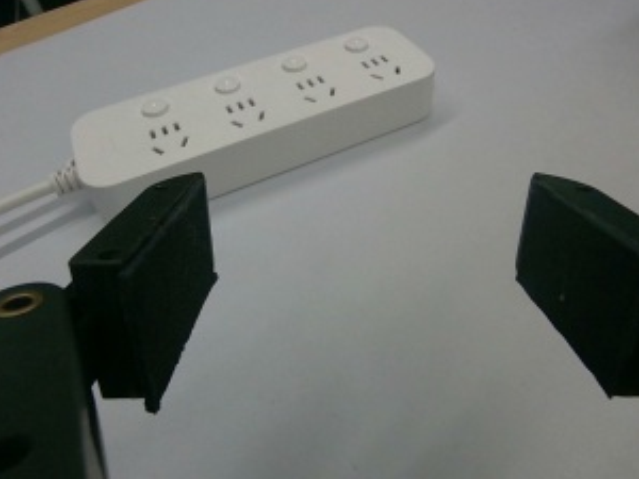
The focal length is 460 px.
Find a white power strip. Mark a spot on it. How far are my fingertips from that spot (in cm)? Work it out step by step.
Where the fingertips would meet: at (355, 203), depth ≈ 10.8 cm
White power strip: at (246, 122), depth ≈ 24.1 cm
Ahead = object depth − fingertip depth = 24.1 − 10.8 = 13.3 cm
Right of the fingertips ≈ -5.1 cm
Down from the fingertips ≈ -4.8 cm
Straight-line distance = √(ahead² + right² + down²) = √(13.3² + (-5.1)² + (-4.8)²) = 15.0 cm
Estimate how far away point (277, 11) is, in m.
0.391
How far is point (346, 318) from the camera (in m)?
0.201
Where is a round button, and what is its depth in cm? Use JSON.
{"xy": [154, 109], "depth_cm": 24.9}
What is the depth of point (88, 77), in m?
0.336
